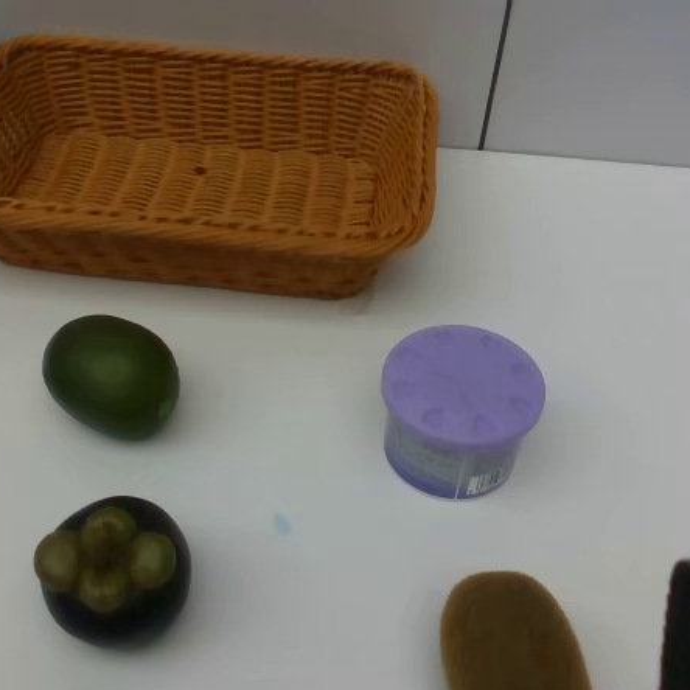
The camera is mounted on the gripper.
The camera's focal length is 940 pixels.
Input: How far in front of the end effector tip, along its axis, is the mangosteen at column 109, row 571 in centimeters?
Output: 22.0
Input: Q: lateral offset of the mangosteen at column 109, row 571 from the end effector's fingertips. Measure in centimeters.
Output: left: 6.4
